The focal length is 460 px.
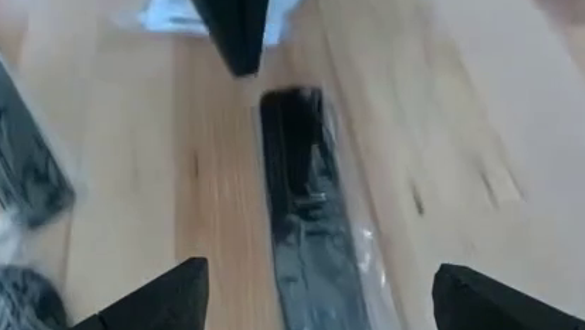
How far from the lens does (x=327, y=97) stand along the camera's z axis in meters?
0.206

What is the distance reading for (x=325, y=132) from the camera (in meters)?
0.195

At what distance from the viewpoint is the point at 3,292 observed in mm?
165

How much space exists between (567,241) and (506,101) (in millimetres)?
64

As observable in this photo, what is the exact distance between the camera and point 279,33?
22.9cm

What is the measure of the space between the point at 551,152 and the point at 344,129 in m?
0.079

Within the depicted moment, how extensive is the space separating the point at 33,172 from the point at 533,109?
215mm

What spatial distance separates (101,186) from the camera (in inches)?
7.62

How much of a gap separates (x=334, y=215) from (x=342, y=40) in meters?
0.095

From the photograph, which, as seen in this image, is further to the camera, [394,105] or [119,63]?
[119,63]

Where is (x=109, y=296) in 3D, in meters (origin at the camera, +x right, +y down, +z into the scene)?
(-0.068, 0.049, 0.164)

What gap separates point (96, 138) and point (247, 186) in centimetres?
7.9

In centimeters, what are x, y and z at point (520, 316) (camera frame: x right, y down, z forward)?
(3.7, 2.4, 7.3)

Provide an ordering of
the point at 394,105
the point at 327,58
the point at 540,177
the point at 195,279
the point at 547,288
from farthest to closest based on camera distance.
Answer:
the point at 327,58
the point at 394,105
the point at 540,177
the point at 547,288
the point at 195,279

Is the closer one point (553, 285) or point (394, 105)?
point (553, 285)

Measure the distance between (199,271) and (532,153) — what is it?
0.460 ft

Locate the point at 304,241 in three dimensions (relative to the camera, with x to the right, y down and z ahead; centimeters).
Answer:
(0.4, 2.8, 16.8)

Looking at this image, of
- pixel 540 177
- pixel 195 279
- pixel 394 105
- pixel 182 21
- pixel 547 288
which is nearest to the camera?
pixel 195 279

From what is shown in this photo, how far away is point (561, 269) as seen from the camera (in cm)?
15.1

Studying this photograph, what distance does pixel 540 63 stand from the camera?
20.2 cm

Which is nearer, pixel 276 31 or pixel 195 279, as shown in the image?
pixel 195 279

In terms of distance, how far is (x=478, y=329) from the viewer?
82 millimetres

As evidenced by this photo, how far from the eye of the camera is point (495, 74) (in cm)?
20.2
